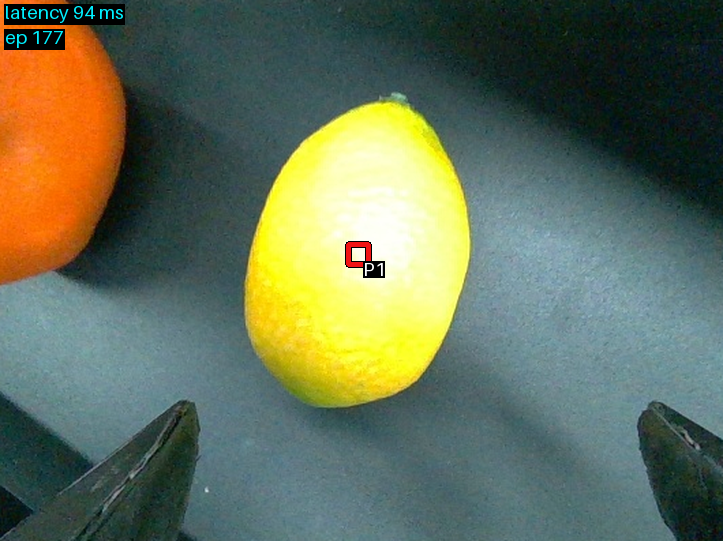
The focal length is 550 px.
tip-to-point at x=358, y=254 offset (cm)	left by 1.1, then up by 1.7, then forward by 3.7
